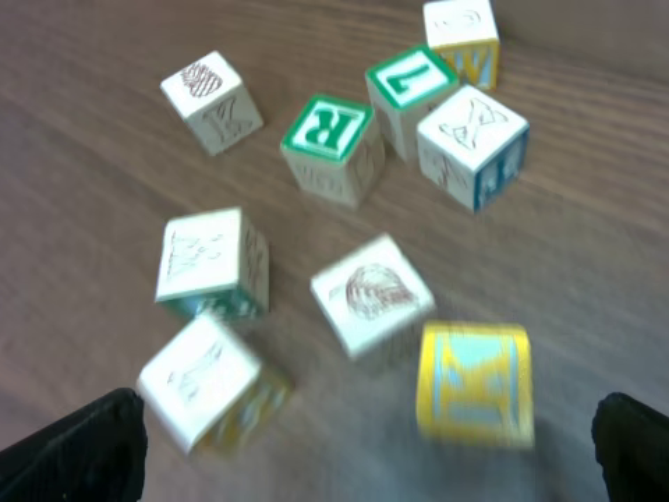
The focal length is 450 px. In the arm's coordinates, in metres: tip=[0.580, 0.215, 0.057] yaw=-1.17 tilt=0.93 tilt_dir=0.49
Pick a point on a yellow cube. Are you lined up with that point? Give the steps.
Yellow cube: pixel (475, 367)
Going straight down, the gripper lands at: (401, 442)
Error right in the picture ≈ 0.023 m
Error up in the picture ≈ 0.015 m
Picture right, in the arm's axes = (cos(yaw), sin(yaw)) = (cos(-1.17), sin(-1.17)) = (0.390, -0.921)
Picture up, in the arm's axes = (-sin(yaw), cos(yaw)) = (0.921, 0.390)
Move = error right * picture right + error up * picture up = 0.023 * (0.390, -0.921) + 0.015 * (0.921, 0.390) = (0.023, -0.015) m
Target = tip + move = (0.580, 0.215) + (0.023, -0.015) = (0.603, 0.200) m
Length of the move = sqrt(0.023^2 + (-0.015)^2) = 0.027 m
Lined up (within 0.02 m)? 0.027 >= 0.02, so no
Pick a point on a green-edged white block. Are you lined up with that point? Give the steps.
Green-edged white block: pixel (215, 255)
Going straight down, the gripper lands at: (401, 442)
Error right in the picture ≈ -0.060 m
Error up in the picture ≈ 0.057 m
Picture right, in the arm's axes = (cos(yaw), sin(yaw)) = (cos(-1.17), sin(-1.17)) = (0.390, -0.921)
Picture up, in the arm's axes = (-sin(yaw), cos(yaw)) = (0.921, 0.390)
Move = error right * picture right + error up * picture up = -0.060 * (0.390, -0.921) + 0.057 * (0.921, 0.390) = (0.029, 0.077) m
Target = tip + move = (0.580, 0.215) + (0.029, 0.077) = (0.609, 0.292) m
Length of the move = sqrt(0.029^2 + 0.077^2) = 0.082 m
Lined up (within 0.02 m)? 0.082 >= 0.02, so no
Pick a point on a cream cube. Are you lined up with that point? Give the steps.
Cream cube: pixel (371, 290)
Going straight down, the gripper lands at: (401, 442)
Error right in the picture ≈ -0.006 m
Error up in the picture ≈ 0.040 m
Picture right, in the arm's axes = (cos(yaw), sin(yaw)) = (cos(-1.17), sin(-1.17)) = (0.390, -0.921)
Picture up, in the arm's axes = (-sin(yaw), cos(yaw)) = (0.921, 0.390)
Move = error right * picture right + error up * picture up = -0.006 * (0.390, -0.921) + 0.040 * (0.921, 0.390) = (0.035, 0.021) m
Target = tip + move = (0.580, 0.215) + (0.035, 0.021) = (0.615, 0.236) m
Length of the move = sqrt(0.035^2 + 0.021^2) = 0.041 m
Lined up (within 0.02 m)? 0.041 >= 0.02, so no
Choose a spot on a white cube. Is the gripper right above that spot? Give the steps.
White cube: pixel (206, 91)
Going straight down, the gripper lands at: (401, 442)
Error right in the picture ≈ -0.079 m
Error up in the picture ≈ 0.138 m
Picture right, in the arm's axes = (cos(yaw), sin(yaw)) = (cos(-1.17), sin(-1.17)) = (0.390, -0.921)
Picture up, in the arm's axes = (-sin(yaw), cos(yaw)) = (0.921, 0.390)
Move = error right * picture right + error up * picture up = -0.079 * (0.390, -0.921) + 0.138 * (0.921, 0.390) = (0.096, 0.127) m
Target = tip + move = (0.580, 0.215) + (0.096, 0.127) = (0.676, 0.342) m
Length of the move = sqrt(0.096^2 + 0.127^2) = 0.159 m
Lined up (within 0.02 m)? 0.159 >= 0.02, so no
